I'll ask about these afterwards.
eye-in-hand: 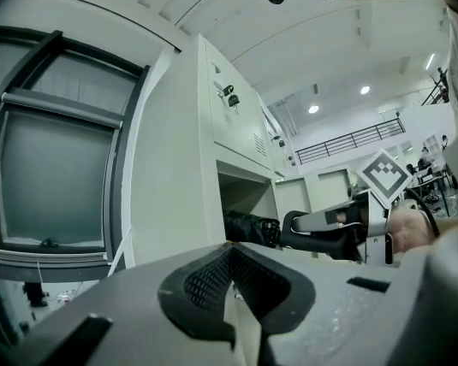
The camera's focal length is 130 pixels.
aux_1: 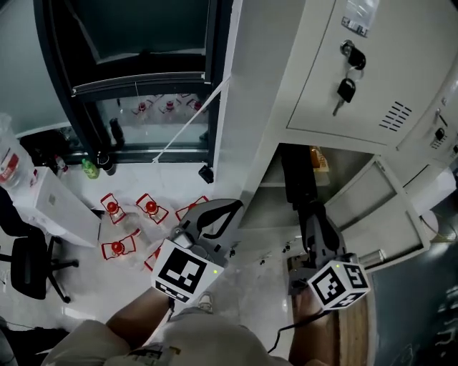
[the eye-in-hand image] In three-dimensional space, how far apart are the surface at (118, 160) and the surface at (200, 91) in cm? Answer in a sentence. The distance from the surface at (118, 160) to the surface at (200, 91) is 68.0 centimeters.
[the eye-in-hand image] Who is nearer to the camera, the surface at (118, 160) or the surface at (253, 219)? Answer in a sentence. Between the surface at (118, 160) and the surface at (253, 219), the one more in the foreground is the surface at (253, 219).
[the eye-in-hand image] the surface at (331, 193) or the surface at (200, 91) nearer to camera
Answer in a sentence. In the comparison between the surface at (331, 193) and the surface at (200, 91), the closer to the camera is the surface at (200, 91).
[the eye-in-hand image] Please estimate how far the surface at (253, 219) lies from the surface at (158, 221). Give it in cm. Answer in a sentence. A string stretched from the surface at (253, 219) to the surface at (158, 221) would measure 18.1 centimeters.
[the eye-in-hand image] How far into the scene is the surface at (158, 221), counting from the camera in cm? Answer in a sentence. The surface at (158, 221) appears at a camera distance of 22.7 centimeters.
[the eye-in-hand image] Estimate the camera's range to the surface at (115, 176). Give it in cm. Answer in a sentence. The surface at (115, 176) lies at roughly 55.9 centimeters from the camera.
